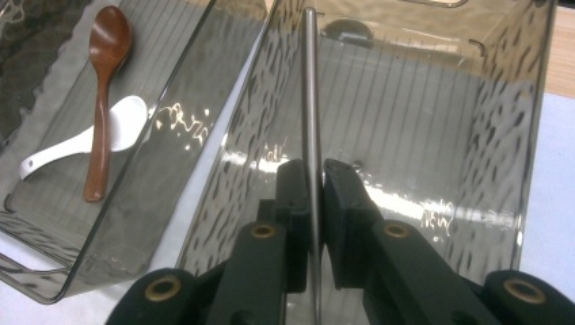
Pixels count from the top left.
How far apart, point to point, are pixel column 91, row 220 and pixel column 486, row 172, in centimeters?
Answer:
29.4 centimeters.
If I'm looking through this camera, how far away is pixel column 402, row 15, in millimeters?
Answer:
240 millimeters.
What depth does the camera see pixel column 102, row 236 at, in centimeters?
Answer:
16.7 centimeters.
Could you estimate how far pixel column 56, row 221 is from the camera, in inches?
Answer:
9.7 inches.
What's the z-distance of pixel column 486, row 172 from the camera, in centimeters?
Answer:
17.9 centimeters.
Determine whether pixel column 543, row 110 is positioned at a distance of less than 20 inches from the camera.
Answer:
Yes.
